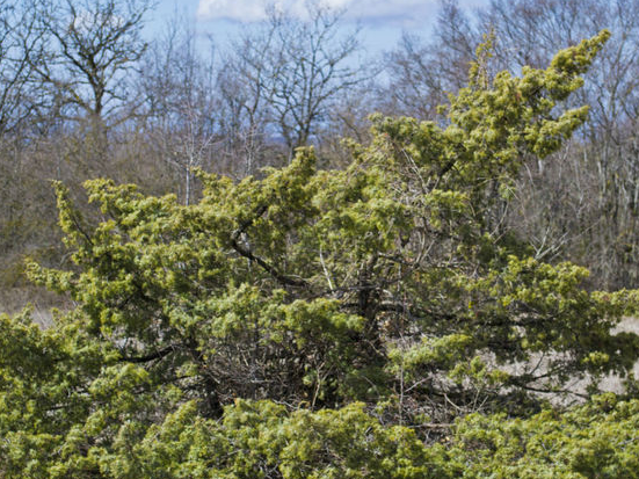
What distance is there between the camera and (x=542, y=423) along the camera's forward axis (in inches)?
269

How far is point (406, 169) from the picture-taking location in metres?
8.29

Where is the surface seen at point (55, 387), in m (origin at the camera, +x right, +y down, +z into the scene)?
(-2.22, 1.25, 7.49)

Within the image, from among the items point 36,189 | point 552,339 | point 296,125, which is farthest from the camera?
point 296,125

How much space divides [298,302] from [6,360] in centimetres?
253

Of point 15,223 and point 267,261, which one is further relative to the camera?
point 15,223

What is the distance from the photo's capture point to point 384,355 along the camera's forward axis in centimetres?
800

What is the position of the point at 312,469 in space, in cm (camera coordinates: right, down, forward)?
(-5, 174, 673)

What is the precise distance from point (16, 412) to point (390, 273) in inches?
135

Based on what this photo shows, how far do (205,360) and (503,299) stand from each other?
264 cm

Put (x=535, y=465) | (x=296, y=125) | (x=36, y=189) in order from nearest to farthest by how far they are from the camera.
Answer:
1. (x=535, y=465)
2. (x=36, y=189)
3. (x=296, y=125)

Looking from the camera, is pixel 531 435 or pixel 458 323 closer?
pixel 531 435

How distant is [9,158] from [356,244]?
22.4m

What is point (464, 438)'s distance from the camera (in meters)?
6.85

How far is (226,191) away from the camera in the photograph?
27.1ft

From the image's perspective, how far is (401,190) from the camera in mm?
8082

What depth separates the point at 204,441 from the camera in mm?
6719

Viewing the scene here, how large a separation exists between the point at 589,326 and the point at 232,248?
10.8 ft

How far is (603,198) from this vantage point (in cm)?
2893

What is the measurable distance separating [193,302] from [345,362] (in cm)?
144

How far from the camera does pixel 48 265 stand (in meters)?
24.9

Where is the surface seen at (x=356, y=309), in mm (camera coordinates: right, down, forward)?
(343, 644, 8209)

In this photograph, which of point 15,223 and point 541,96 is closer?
point 541,96
